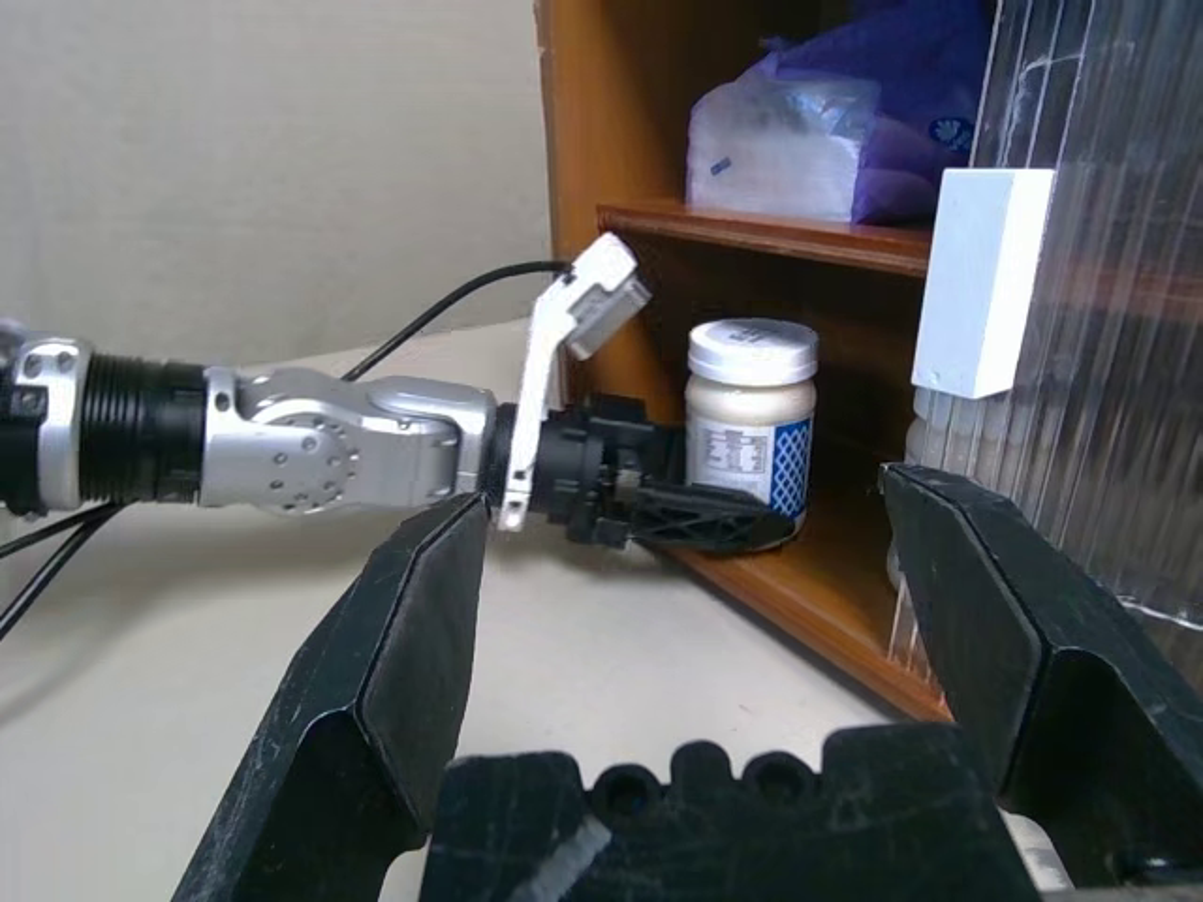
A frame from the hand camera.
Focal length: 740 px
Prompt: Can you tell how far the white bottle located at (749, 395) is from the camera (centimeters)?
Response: Measured from the camera, the white bottle located at (749, 395) is 30.1 cm away.

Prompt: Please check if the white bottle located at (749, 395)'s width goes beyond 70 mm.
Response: No

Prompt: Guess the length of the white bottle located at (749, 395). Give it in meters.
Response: At full length, the white bottle located at (749, 395) measures close to 0.075 m.

